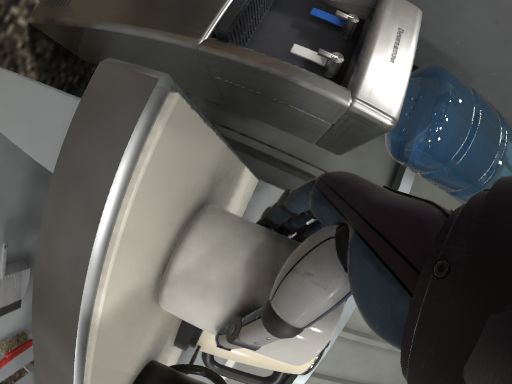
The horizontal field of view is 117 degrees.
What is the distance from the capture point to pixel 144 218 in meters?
0.079

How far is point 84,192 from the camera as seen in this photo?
6.3 centimetres

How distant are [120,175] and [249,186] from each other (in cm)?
38.0

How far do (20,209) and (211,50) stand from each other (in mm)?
701

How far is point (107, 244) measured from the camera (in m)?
0.065

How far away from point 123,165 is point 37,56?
896mm

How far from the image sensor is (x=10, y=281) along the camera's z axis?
0.497 meters

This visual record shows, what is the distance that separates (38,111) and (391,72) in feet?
1.429

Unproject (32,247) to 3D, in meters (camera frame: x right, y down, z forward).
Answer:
(-0.752, 0.187, 0.591)

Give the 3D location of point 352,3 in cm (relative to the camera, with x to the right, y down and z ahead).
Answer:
(20.7, -40.4, 40.2)

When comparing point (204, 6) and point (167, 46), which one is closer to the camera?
point (204, 6)

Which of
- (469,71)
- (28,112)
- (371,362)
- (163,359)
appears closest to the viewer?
(28,112)

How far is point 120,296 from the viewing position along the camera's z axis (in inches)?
3.16

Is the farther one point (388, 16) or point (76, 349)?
point (388, 16)

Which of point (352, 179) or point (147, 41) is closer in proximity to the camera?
point (352, 179)

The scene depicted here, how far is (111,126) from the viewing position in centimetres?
6.2

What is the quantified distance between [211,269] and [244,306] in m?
0.025

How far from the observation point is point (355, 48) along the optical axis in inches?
17.03

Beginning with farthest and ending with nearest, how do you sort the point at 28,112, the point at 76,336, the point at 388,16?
the point at 388,16
the point at 28,112
the point at 76,336

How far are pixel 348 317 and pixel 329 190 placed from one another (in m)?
0.770

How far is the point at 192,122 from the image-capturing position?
8.4 cm

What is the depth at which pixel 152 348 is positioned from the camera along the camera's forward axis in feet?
0.585

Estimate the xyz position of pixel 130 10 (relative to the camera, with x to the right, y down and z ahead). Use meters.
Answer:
(-0.243, -0.351, 0.352)
